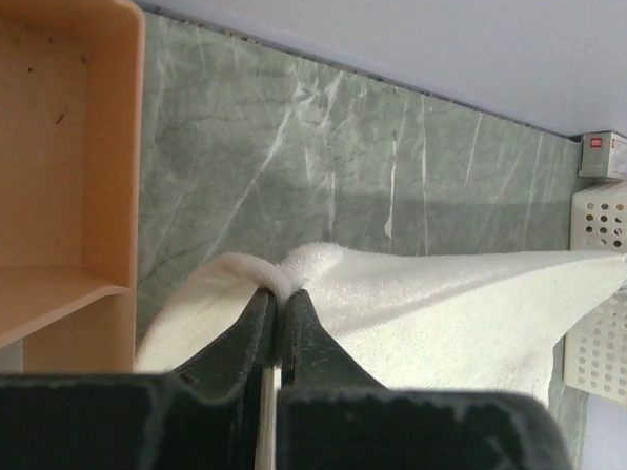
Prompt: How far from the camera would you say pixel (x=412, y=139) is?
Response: 31.2 cm

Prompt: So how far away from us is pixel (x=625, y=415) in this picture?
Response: 76.6 cm

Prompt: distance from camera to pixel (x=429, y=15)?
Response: 19.4 cm

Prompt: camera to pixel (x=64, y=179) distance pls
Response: 15.5 cm

